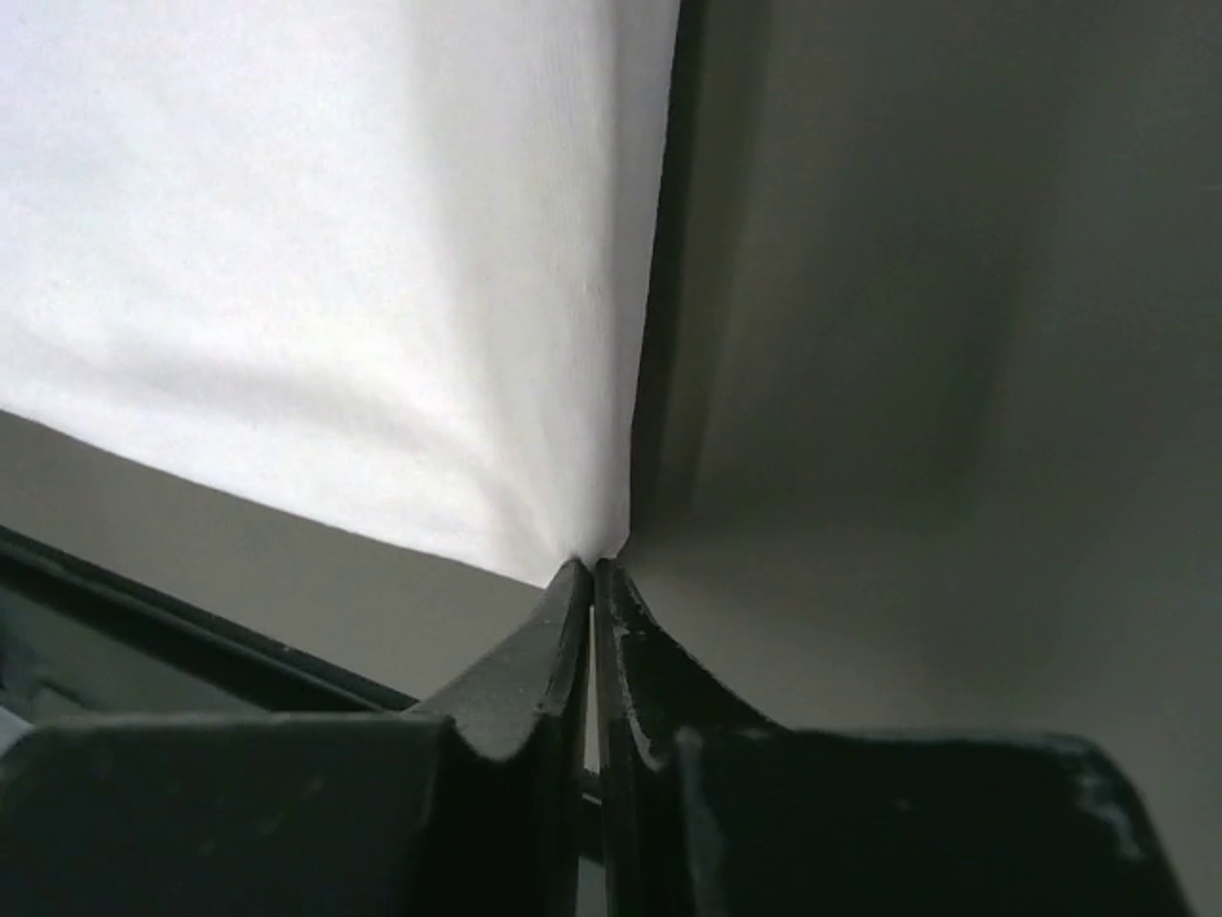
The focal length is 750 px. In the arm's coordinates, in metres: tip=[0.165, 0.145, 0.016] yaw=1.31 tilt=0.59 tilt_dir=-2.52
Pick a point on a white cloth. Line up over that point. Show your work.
White cloth: pixel (325, 243)
Where the gripper would land: (612, 543)
Gap right in the picture ~ -0.065 m
Gap up in the picture ~ 0.055 m
Picture right, in the arm's axes = (cos(yaw), sin(yaw)) = (cos(1.31), sin(1.31)) = (0.258, 0.966)
Picture up, in the arm's axes = (-sin(yaw), cos(yaw)) = (-0.966, 0.258)
Move = gap right * picture right + gap up * picture up = -0.065 * (0.258, 0.966) + 0.055 * (-0.966, 0.258) = (-0.070, -0.049) m
Goal = tip + move = (0.165, 0.145) + (-0.070, -0.049) = (0.095, 0.096) m
Length of the move = sqrt((-0.070)**2 + (-0.049)**2) = 0.085 m
Lined up before moving (within 0.02 m)? 0.085 >= 0.02, so no
